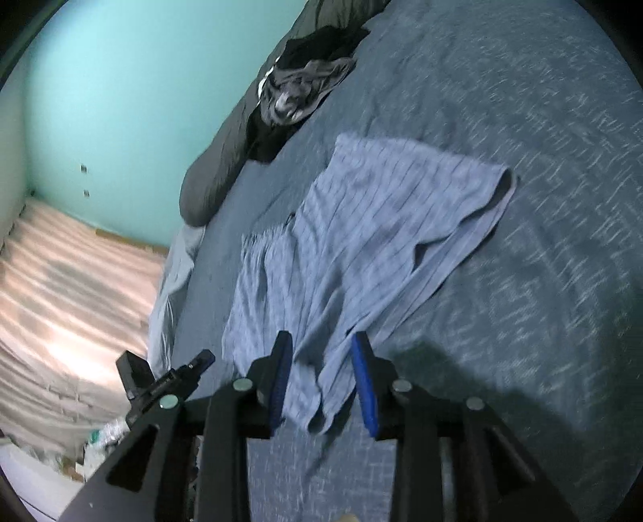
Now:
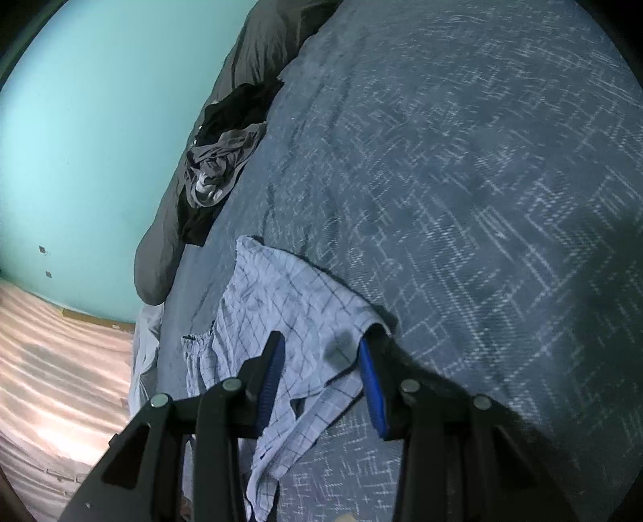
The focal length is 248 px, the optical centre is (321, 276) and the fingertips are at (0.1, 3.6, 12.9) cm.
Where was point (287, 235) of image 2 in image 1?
[399, 131]
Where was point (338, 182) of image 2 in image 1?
[455, 96]
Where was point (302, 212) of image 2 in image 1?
[415, 117]
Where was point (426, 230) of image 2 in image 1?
[536, 126]
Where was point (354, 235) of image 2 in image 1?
[477, 125]
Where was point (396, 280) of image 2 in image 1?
[519, 150]
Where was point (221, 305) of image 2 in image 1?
[312, 189]
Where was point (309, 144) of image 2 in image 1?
[418, 72]
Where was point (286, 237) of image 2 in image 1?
[399, 132]
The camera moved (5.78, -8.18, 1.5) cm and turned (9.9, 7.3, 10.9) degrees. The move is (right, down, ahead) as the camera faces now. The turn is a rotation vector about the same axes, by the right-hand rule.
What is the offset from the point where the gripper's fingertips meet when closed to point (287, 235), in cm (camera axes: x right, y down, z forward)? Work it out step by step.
In image 1: (399, 131)
Lens distortion: too large to triangulate
Depth ≈ 23.1 cm
Right of the camera = (x - centre x) · depth / focal length = (287 - 321) · 23.1 / 248 = -3.2 cm
Down from the camera = (y - centre y) · depth / focal length = (235 - 276) · 23.1 / 248 = -3.8 cm
From the fingertips = (right, down, depth) - fingertips = (-3.2, -3.8, 23.1) - (0.1, 3.6, 12.9) = (-3.3, -7.4, 10.2) cm
Between the fingers? no
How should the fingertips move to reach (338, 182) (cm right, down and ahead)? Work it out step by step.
In image 1: (455, 96)
Lens distortion: too large to triangulate
Depth ≈ 18.6 cm
Right of the camera ≈ 1.4 cm
Down from the camera ≈ -7.5 cm
From the fingertips = (right, down, depth) - fingertips = (1.4, -7.5, 18.6) - (0.1, 3.6, 12.9) = (1.3, -11.1, 5.7) cm
Between the fingers? no
